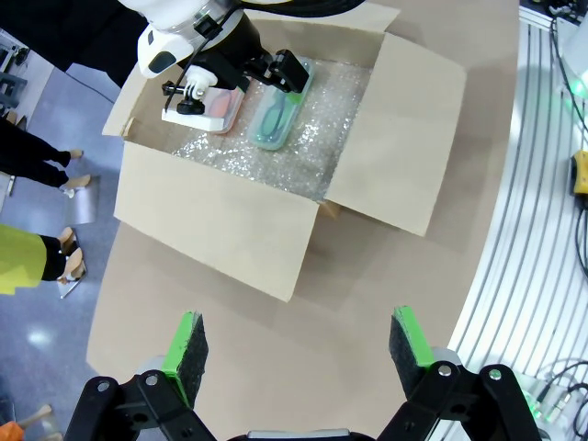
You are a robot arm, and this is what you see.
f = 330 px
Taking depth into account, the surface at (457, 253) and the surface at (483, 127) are 191 mm apart.
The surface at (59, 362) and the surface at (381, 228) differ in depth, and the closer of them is the surface at (381, 228).
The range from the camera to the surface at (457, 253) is 411 mm.
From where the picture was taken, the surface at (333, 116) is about 481 mm away.
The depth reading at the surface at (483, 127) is 420 mm.
